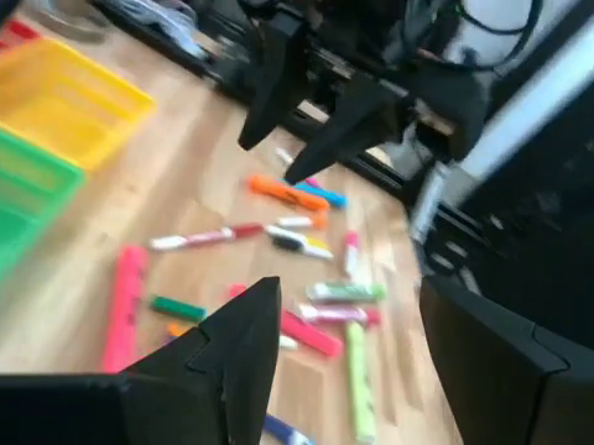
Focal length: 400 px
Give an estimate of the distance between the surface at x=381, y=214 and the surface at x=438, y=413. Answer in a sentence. I get 0.350 meters.
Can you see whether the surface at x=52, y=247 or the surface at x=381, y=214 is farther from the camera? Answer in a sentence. That's the surface at x=381, y=214.
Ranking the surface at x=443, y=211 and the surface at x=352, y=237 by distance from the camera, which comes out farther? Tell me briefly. Looks like the surface at x=443, y=211.
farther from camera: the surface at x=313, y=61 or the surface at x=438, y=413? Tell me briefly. The surface at x=438, y=413.
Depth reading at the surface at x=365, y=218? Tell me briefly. Approximately 0.649 meters.
